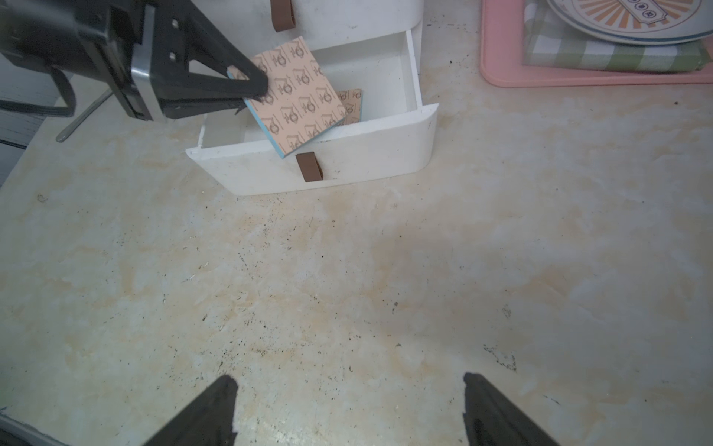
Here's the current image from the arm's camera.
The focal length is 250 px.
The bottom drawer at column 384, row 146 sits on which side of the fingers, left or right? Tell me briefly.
Right.
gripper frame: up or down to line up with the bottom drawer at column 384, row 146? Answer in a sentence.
For pointing at the bottom drawer at column 384, row 146, the required vertical shift in the gripper frame is up.
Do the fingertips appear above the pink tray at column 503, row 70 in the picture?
No.
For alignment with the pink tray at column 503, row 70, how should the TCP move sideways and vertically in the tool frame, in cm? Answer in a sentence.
Translate 17.9 cm to the right and 11.7 cm up.
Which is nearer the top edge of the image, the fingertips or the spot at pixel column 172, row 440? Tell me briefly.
The fingertips are closer to the top edge than the spot at pixel column 172, row 440.
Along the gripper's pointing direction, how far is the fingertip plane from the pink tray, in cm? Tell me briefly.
29.5 cm forward.
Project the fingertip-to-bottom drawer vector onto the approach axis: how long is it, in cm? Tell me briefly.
19.4 cm ahead.
